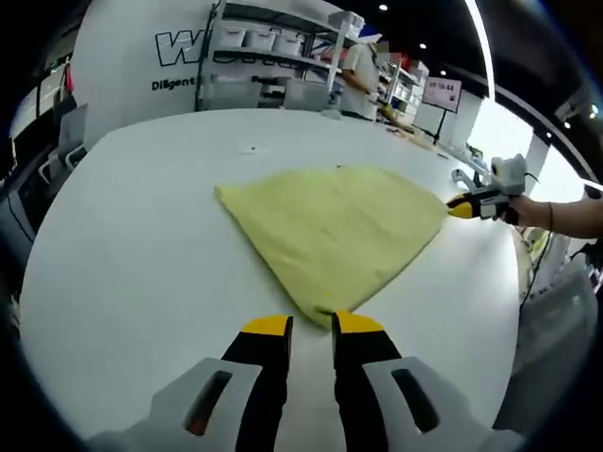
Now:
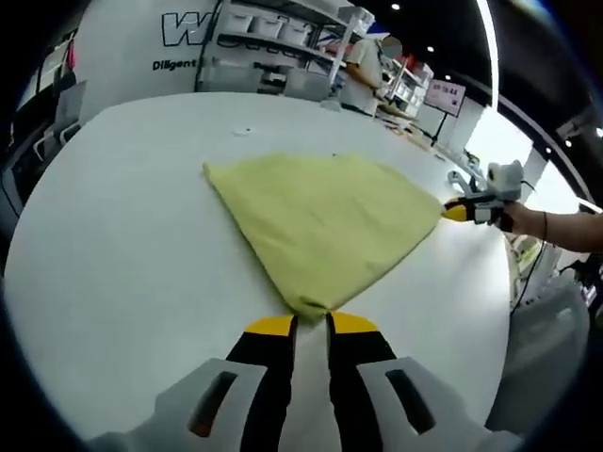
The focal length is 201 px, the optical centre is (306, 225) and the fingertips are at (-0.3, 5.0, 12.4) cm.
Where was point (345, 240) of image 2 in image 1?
[354, 251]
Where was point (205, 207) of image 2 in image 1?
[219, 229]
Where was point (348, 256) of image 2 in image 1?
[357, 266]
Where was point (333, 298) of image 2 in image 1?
[343, 306]
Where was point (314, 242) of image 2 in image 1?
[325, 256]
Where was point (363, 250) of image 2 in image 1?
[371, 258]
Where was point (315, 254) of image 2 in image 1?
[326, 267]
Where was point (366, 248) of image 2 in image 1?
[374, 256]
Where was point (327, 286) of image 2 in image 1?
[338, 295]
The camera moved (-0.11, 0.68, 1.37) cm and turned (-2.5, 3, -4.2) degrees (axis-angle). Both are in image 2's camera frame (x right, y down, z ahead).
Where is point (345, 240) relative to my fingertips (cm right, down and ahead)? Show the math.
Match in image 1: (354, 251)
Lens distortion: small
Corrected for the turn = (354, 251) rotated by (2.5, -3, 4.2) degrees = (341, 245)
Parallax in y = 245 − 240 = 5 px, too small to triangulate
Depth ≈ 19.0 cm
Right of the camera = (x − centre x) × depth / focal length = (345 − 306) × 19.0 / 201 = 3.7 cm
Down from the camera = (y − centre y) × depth / focal length = (240 − 225) × 19.0 / 201 = 1.4 cm
Offset = (right, down, depth) − fingertips = (3.7, 1.4, 19.0) − (-0.3, 5.0, 12.4) = (4.0, -3.6, 6.6) cm
Between the fingers? no
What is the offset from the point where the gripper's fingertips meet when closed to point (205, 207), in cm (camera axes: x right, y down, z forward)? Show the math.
Match in image 1: (219, 229)
Lens distortion: small
Corrected for the turn = (219, 229) rotated by (2.5, -3, 4.2) degrees = (206, 213)
Parallax in y = 213 − 207 = 6 px, too small to triangulate
Depth ≈ 17.8 cm
Right of the camera ≈ -9.8 cm
Down from the camera ≈ -1.8 cm
Offset = (right, down, depth) − fingertips = (-9.8, -1.8, 17.8) − (-0.3, 5.0, 12.4) = (-9.5, -6.8, 5.4) cm
Between the fingers? no
